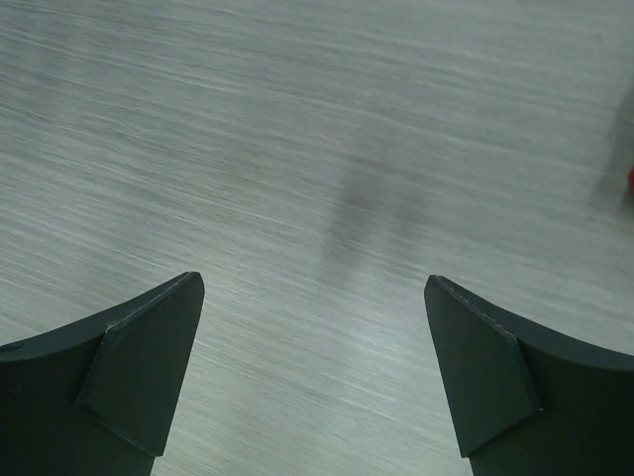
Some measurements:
nearer to lens (the spot at pixel [491, 43] / the spot at pixel [80, 44]) ... The spot at pixel [491, 43].
more distant of the spot at pixel [605, 299] / the spot at pixel [235, 40] ... The spot at pixel [235, 40].
Euclidean the spot at pixel [152, 329]–the spot at pixel [235, 40] ... 27.7 cm.
the spot at pixel [574, 63] or the spot at pixel [152, 329] nearer camera ... The spot at pixel [152, 329].
3D dist the spot at pixel [574, 63] to the spot at pixel [345, 57] ... 15.7 cm.
